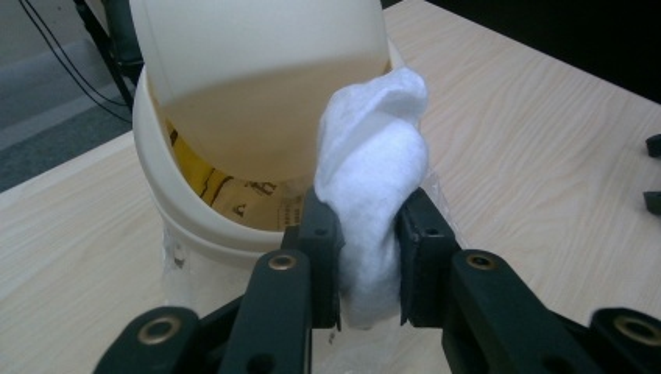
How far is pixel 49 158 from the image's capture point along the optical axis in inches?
45.23

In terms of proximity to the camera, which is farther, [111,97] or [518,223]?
[111,97]

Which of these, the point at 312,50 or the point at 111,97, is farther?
the point at 111,97

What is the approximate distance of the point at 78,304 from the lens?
24.3 centimetres

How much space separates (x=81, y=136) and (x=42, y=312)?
4.002 feet

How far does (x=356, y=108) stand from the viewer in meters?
0.092

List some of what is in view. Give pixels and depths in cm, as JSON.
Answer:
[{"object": "white tissue wad", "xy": [374, 203], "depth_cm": 8.5}]

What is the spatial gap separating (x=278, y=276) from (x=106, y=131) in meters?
1.425

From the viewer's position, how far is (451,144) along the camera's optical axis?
0.351m

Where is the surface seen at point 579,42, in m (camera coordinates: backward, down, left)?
(-0.502, -0.216, -0.375)

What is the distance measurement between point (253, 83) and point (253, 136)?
2.6cm

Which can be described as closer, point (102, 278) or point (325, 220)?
point (325, 220)

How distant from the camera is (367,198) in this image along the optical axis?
3.38 inches

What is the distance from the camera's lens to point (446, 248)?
0.076 meters

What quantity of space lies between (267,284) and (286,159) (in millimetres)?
105

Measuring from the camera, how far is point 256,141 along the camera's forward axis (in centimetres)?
14.7

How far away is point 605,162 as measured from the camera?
34.2 centimetres

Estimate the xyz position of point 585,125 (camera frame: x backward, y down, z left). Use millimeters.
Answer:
(-375, -68, -288)
